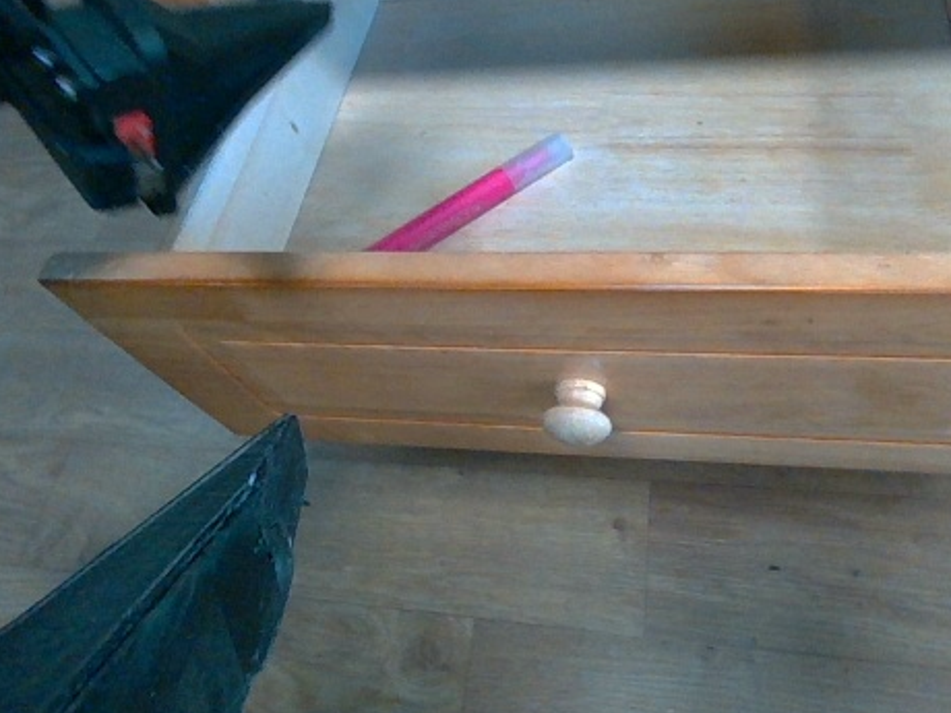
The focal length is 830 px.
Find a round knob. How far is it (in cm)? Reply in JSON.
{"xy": [577, 422], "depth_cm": 29.3}
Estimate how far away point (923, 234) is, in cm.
35.8
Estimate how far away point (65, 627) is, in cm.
6.5
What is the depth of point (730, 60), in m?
0.437
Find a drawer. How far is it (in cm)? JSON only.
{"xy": [747, 139], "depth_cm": 40.6}
